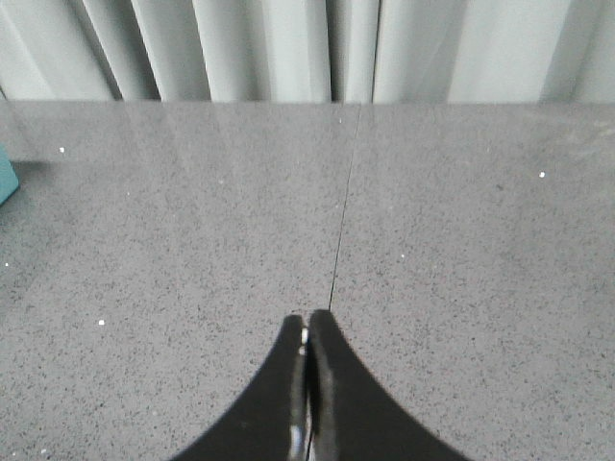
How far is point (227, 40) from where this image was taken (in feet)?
2.237

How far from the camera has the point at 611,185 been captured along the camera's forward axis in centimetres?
51.4

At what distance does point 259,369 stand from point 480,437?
0.992ft

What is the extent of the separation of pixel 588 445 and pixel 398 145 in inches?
15.10

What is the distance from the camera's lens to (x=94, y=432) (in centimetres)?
35.3

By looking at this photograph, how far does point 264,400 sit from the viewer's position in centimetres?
7.6

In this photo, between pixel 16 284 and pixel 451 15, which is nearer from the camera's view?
pixel 16 284

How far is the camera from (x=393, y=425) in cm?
6.8

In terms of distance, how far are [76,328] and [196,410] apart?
147mm

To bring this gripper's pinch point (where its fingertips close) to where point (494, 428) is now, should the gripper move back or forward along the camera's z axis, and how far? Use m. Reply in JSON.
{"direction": "forward", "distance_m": 0.215}

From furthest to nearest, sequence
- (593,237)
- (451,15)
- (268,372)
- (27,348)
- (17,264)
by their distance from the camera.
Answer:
(451,15) > (17,264) > (593,237) > (27,348) > (268,372)

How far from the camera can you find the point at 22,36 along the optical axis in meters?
0.709

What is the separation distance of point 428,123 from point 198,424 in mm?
468

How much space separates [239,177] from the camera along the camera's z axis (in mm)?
581

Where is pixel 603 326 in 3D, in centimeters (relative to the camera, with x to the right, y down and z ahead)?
(24.2, 8.6, 38.6)

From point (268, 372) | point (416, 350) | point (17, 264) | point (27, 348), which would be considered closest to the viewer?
point (268, 372)

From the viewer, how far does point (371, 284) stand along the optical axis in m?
0.438

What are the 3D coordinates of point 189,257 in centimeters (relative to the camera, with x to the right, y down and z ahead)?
(-11.7, 3.9, 48.3)

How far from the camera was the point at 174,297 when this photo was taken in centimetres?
44.5

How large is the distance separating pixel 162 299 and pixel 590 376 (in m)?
0.359

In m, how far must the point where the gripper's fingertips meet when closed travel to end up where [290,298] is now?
0.320

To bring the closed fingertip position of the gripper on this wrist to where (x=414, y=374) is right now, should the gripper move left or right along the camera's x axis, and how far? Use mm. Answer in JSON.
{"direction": "right", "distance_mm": 82}

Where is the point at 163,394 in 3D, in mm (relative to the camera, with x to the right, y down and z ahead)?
(-110, 136, 371)

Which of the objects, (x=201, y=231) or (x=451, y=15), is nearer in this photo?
(x=201, y=231)

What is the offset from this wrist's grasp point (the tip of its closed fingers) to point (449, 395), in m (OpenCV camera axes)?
(0.104, 0.098, 0.236)

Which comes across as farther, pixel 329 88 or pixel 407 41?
pixel 329 88

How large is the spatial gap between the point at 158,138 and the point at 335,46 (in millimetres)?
280
